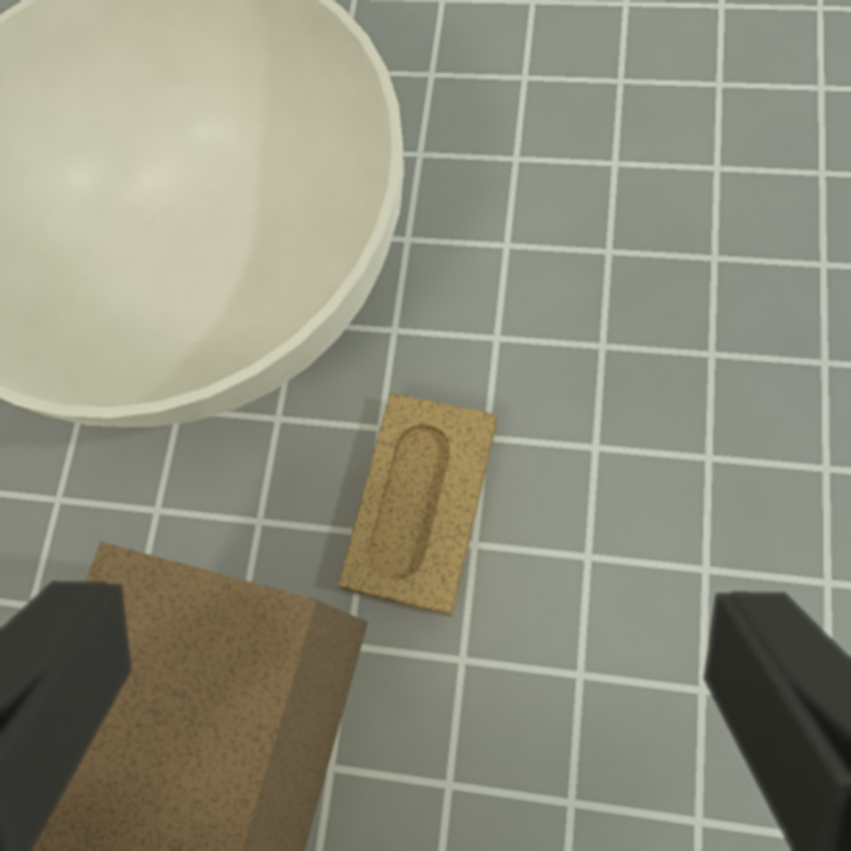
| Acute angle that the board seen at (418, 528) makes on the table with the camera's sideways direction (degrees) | 76 |
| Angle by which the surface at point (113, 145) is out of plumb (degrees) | 42 |
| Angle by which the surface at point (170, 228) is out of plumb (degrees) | 90 |
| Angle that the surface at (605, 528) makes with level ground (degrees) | 0 |
